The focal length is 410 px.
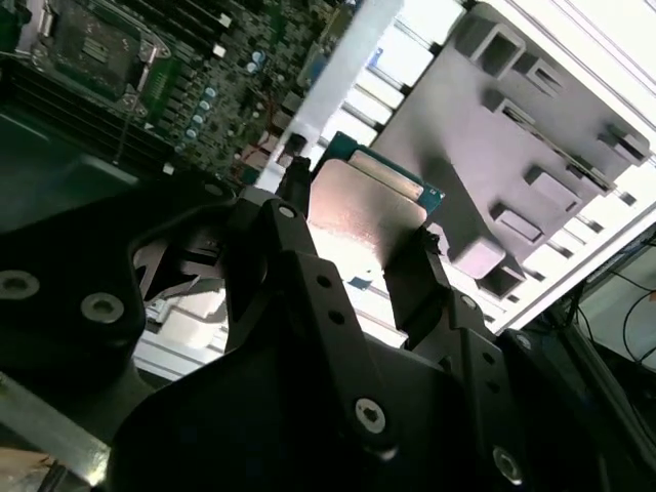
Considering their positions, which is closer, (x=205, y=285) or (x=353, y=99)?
(x=205, y=285)

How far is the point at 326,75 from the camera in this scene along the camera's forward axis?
18.9cm

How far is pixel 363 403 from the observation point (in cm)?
6.3

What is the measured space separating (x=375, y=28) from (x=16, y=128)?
332 millimetres

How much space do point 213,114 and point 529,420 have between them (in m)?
0.330

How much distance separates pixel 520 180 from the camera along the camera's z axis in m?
0.394

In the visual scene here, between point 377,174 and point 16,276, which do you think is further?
point 377,174

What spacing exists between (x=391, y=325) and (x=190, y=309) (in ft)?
0.992

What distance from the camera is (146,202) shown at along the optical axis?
0.296 feet

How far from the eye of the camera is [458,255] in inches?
10.89

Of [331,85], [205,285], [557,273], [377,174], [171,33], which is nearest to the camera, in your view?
[377,174]

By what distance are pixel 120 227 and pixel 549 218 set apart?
0.432 metres

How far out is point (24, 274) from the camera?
62 millimetres

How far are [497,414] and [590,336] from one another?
1.786m

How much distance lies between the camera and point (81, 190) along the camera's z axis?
337 mm

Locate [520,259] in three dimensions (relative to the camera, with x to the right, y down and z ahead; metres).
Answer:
(0.214, 0.018, 0.448)

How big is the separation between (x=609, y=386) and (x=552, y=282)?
94.6 cm

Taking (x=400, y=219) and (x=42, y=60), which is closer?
(x=400, y=219)

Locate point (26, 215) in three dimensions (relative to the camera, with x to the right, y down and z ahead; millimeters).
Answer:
(-213, -20, 285)

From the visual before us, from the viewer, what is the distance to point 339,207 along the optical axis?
142 mm

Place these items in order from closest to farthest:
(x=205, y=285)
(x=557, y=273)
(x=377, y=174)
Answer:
(x=377, y=174)
(x=205, y=285)
(x=557, y=273)

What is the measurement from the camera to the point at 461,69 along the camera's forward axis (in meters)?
0.339

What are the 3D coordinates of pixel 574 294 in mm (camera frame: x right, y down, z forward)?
(775, 158, 1259)
